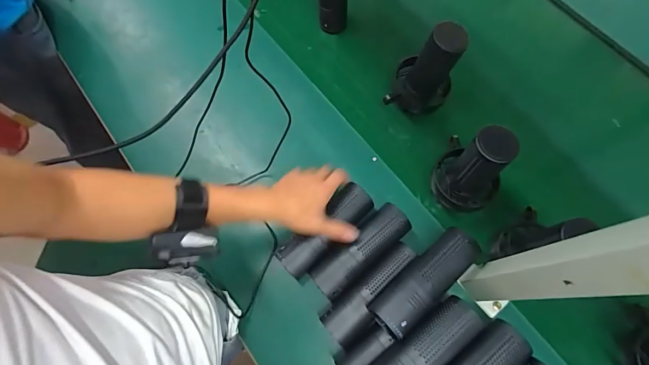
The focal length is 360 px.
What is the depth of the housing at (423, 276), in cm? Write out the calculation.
Endpoints: (470, 237), (384, 324)
Physical size ≈ 16.1 cm
Apparent size = √((470 − 384)² + (324 − 237)²) = 122 px
Depth = focal length × physical size / apparent size = 360 × 16.1 / 122 = 47.5 cm
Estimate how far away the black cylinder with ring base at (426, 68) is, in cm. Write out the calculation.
Endpoints: (452, 21), (408, 113)
Physical size ≈ 15.8 cm
Apparent size = √((452 − 408)² + (113 − 21)²) = 102 px
Depth = focal length × physical size / apparent size = 360 × 15.8 / 102 = 55.8 cm
